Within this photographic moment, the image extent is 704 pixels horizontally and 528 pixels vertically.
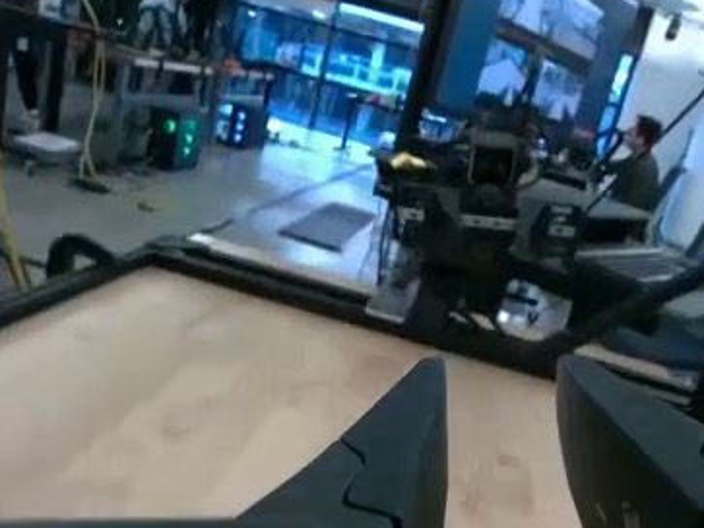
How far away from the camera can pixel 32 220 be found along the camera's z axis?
10.704 feet

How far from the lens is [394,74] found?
200.97 inches

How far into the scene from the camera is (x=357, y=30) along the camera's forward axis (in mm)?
5121

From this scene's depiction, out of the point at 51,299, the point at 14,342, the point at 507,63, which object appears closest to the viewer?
the point at 14,342

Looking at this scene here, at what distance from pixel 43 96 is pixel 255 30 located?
1.643 m

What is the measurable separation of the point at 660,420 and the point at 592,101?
1638 mm

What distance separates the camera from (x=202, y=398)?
56.6 centimetres

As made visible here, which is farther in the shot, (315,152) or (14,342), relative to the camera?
(315,152)

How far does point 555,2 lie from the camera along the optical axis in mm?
1341

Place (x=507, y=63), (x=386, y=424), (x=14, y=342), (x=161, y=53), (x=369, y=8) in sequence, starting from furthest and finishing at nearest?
(x=369, y=8)
(x=161, y=53)
(x=507, y=63)
(x=14, y=342)
(x=386, y=424)

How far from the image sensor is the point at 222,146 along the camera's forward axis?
536.5 cm

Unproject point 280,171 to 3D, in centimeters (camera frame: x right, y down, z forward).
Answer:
(-54.8, -73.1, 511.1)

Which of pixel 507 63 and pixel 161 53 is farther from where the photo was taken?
pixel 161 53

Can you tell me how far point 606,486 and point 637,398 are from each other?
0.042 ft

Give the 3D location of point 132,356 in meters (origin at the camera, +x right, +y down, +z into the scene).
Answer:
(-0.199, 0.085, 0.611)

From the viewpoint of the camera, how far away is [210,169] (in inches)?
193.78

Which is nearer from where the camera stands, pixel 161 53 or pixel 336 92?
pixel 161 53

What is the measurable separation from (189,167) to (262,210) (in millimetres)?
960

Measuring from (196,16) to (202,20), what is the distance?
5.2cm

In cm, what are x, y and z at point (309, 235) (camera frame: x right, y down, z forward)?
(-24.5, -17.1, 390.6)

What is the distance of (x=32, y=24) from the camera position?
4.262 meters

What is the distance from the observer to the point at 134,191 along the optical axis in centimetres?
418.2

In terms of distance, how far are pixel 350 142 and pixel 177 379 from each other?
188.89 inches
